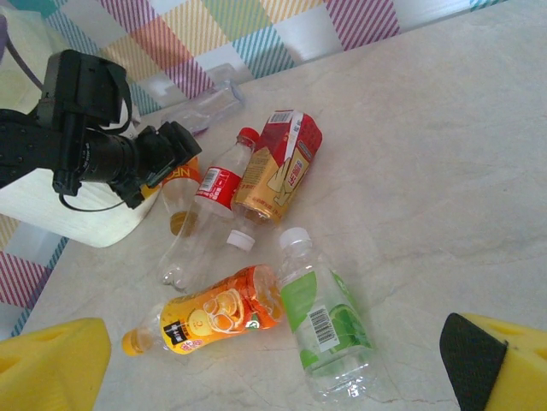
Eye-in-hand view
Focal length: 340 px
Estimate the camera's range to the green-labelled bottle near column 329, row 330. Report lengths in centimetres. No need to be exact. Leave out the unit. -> 27
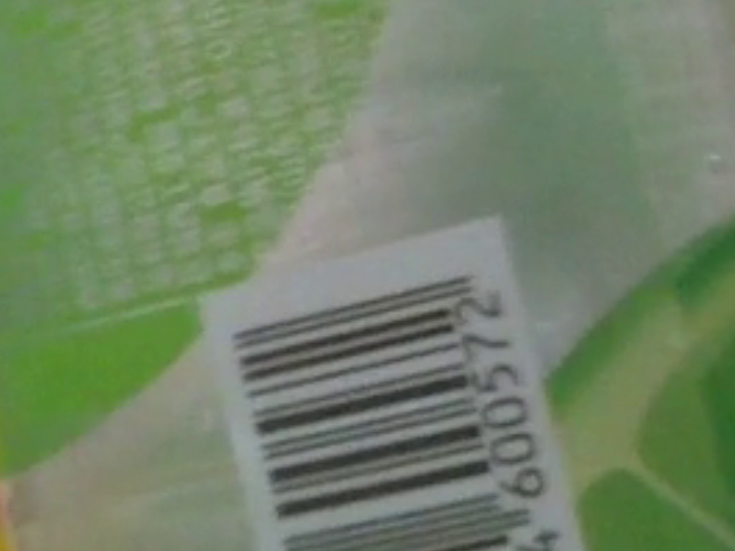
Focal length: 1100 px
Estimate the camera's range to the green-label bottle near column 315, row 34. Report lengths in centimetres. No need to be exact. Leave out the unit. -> 6
